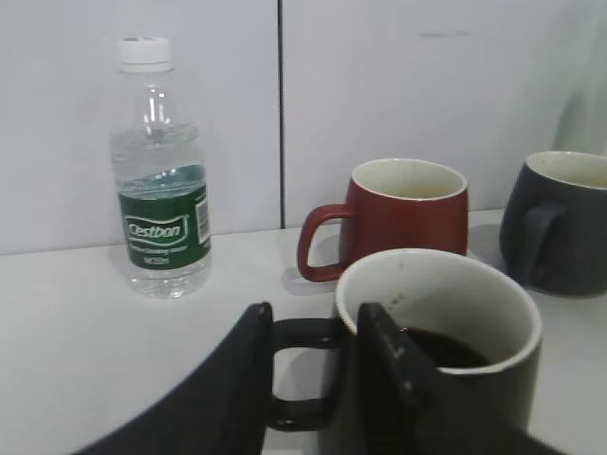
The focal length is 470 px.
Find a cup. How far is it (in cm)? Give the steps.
Pixel: (403, 203)
Edges: (302, 230), (467, 197)
Size in pixels = √((467 - 302)² + (230 - 197)²) = 168 px
True size ≈ 10.9 cm
Depth = focal length · true size / size in pixels = 470 · 10.9 / 168 = 30.5 cm
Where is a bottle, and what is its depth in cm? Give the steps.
Pixel: (156, 154)
Edges: (140, 38), (176, 296)
Size in pixels = √((176 - 140)² + (296 - 38)²) = 260 px
True size ≈ 17.4 cm
Depth = focal length · true size / size in pixels = 470 · 17.4 / 260 = 31.5 cm
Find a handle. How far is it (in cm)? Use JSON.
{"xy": [323, 213], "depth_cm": 31.2}
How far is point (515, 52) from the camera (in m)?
0.421
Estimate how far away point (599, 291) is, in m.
0.338
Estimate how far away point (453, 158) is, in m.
0.454
